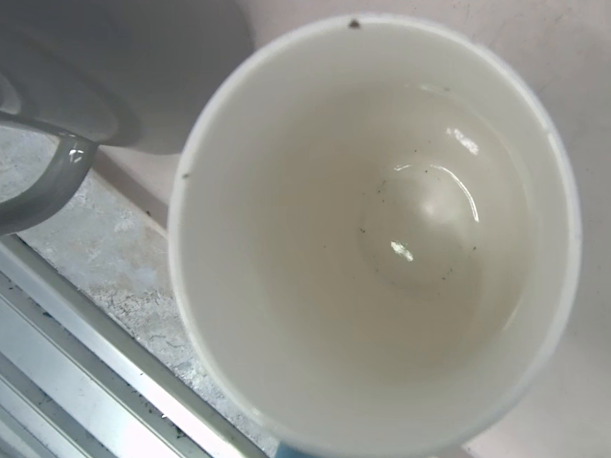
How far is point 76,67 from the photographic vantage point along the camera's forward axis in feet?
0.460

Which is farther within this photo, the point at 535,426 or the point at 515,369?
the point at 535,426

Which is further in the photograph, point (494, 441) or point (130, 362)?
point (130, 362)

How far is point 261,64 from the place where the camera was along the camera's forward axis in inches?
3.93

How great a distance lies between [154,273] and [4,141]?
0.097 m

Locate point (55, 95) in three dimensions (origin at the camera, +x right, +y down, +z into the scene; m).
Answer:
(-0.065, -0.034, 0.145)

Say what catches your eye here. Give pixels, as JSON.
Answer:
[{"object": "blue mug", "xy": [375, 239]}]

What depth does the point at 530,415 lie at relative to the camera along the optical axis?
0.176 meters

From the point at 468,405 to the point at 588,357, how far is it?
0.359 ft

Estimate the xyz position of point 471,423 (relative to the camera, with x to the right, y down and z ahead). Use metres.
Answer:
(0.031, 0.035, 0.085)

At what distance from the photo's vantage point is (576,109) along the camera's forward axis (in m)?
0.167

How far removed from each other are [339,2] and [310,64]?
0.111m

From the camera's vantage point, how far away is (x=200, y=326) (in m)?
0.106

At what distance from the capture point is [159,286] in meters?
0.234

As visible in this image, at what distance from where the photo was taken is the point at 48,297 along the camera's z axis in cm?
25.4

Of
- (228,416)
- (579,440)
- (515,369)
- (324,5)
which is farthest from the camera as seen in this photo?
(228,416)

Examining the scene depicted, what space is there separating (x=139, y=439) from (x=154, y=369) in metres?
0.031

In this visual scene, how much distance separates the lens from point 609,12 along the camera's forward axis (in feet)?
0.530
